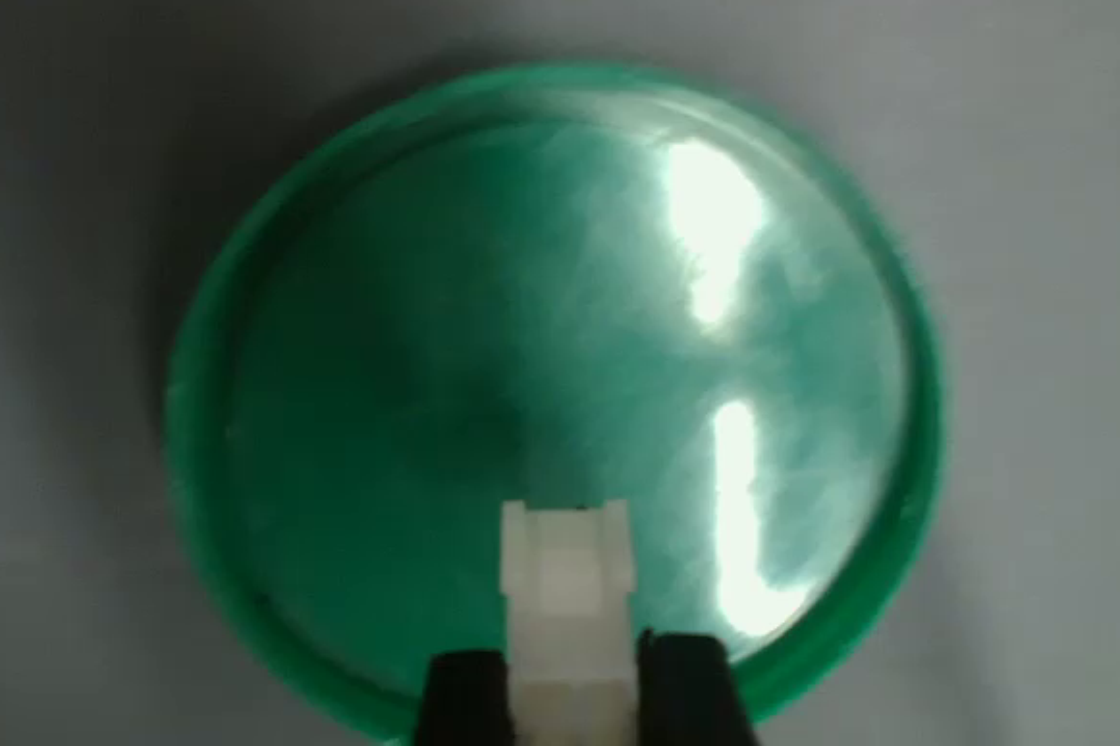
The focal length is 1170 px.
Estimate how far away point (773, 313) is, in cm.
13.9
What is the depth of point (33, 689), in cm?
15.4
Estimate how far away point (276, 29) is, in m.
0.131
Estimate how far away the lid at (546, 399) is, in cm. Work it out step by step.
Physical span ≈ 9.2 cm
Opposite edges: (166, 421), (940, 378)
Span in the image = √((940 - 166)² + (421 - 378)²) = 775 px
Distance = focal length × physical span / span in the image = 1170 × 9.2 / 775 = 13.9 cm
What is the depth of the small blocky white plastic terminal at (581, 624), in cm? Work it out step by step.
Physical span ≈ 1.0 cm
Opposite edges: (510, 627), (629, 623)
Span in the image = √((629 - 510)² + (627 - 623)²) = 119 px
Distance = focal length × physical span / span in the image = 1170 × 1.0 / 119 = 9.8 cm
